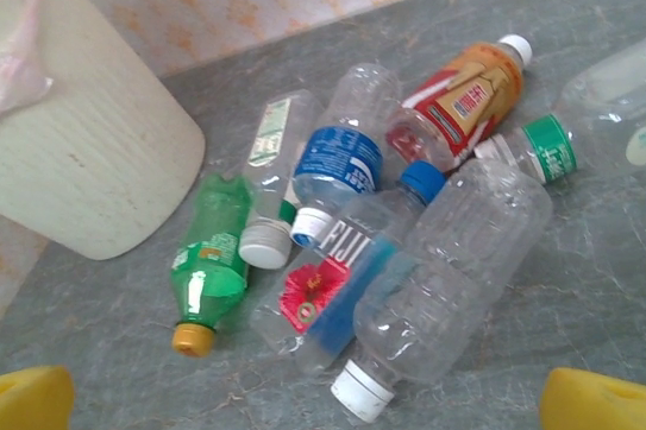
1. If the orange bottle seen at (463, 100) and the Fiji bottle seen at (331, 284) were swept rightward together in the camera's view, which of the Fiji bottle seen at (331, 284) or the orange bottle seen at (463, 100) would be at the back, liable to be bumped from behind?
The Fiji bottle.
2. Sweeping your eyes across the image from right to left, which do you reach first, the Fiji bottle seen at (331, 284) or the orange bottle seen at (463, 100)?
The orange bottle.
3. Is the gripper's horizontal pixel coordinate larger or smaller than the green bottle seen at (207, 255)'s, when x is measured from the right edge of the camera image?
Smaller.
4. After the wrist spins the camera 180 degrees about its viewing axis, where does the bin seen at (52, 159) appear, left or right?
Right.
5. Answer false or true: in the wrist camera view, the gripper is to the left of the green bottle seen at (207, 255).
False.
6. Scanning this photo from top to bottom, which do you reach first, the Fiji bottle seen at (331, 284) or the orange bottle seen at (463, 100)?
The orange bottle.
